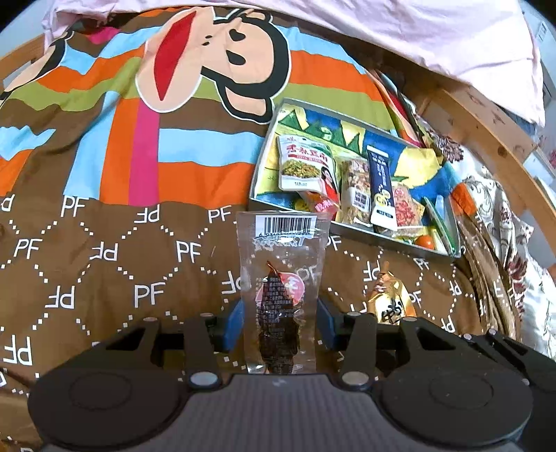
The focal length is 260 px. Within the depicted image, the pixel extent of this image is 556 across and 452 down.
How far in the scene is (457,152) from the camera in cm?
47.5

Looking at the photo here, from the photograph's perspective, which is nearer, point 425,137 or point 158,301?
point 158,301

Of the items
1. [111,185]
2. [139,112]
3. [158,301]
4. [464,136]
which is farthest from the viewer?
[464,136]

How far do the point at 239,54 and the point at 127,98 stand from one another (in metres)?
0.234

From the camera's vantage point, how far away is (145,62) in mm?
321

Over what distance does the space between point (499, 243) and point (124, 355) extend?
555 millimetres

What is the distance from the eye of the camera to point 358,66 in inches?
20.52

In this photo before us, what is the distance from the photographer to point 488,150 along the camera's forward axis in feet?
1.489

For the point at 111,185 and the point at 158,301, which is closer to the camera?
the point at 158,301

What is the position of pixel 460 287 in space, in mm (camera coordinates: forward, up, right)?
(341, -75, 293)

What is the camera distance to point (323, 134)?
1.501 ft

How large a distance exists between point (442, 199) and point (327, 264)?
0.298 m

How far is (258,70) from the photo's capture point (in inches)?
16.60

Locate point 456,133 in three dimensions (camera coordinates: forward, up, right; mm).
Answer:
(551, 303, 491)

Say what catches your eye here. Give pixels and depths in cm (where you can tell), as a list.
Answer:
- grey metal tray (358, 231): 33.4 cm
- clear snack packet (281, 278)

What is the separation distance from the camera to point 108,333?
0.606ft

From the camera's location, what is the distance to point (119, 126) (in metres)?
0.300
